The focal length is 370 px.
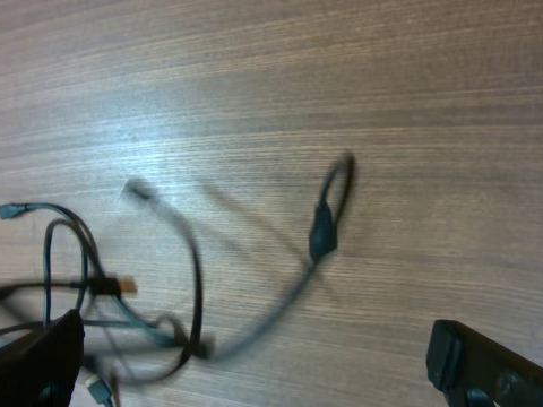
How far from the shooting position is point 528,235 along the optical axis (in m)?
0.255

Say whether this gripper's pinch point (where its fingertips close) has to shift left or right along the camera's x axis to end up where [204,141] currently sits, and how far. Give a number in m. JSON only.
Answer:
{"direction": "left", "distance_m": 0.057}

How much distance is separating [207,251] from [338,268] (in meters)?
0.115

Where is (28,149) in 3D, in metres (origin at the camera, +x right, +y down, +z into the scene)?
(-0.261, -0.058, 0.384)

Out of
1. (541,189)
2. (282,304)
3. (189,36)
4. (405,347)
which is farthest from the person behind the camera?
(189,36)

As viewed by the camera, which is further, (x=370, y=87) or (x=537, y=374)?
(x=370, y=87)

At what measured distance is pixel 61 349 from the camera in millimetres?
83

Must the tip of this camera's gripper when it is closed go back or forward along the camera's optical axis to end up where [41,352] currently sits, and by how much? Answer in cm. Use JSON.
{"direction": "back", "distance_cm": 1.9}

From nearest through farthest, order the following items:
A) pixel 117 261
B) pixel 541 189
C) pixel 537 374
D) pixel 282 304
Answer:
pixel 537 374
pixel 541 189
pixel 282 304
pixel 117 261

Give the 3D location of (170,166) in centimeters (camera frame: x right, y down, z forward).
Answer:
(-9.3, -3.4, 33.5)

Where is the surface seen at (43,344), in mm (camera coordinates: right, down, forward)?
(-49, 30, 76)

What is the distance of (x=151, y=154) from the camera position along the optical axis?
34.0 cm

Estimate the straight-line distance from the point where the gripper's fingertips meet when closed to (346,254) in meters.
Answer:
0.205

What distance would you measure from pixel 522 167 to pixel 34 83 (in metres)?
0.456

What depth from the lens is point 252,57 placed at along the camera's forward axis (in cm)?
31.1

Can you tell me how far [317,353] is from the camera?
0.977 ft

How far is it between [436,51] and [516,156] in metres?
0.094

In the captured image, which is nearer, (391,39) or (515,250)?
(515,250)

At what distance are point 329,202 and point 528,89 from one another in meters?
0.157

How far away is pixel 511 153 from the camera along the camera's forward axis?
0.846 feet

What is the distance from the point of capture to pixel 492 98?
0.260 meters

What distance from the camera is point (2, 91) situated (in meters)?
0.394

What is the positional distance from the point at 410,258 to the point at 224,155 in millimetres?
172

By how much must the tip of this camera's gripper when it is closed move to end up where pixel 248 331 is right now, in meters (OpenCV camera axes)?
(-0.017, 0.076, 0.220)

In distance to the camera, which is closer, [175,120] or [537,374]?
[537,374]

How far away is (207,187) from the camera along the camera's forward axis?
0.324 m

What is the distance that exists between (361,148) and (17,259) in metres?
0.377
